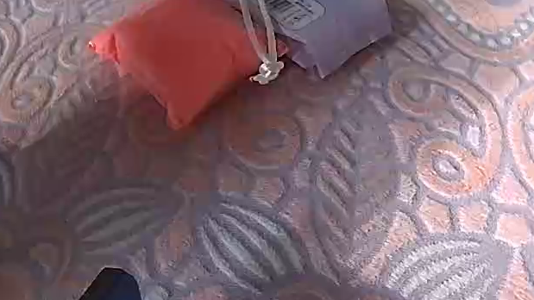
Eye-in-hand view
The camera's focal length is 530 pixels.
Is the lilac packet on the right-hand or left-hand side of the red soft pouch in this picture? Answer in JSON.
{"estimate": "right"}

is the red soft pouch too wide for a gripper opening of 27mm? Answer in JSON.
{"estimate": true}

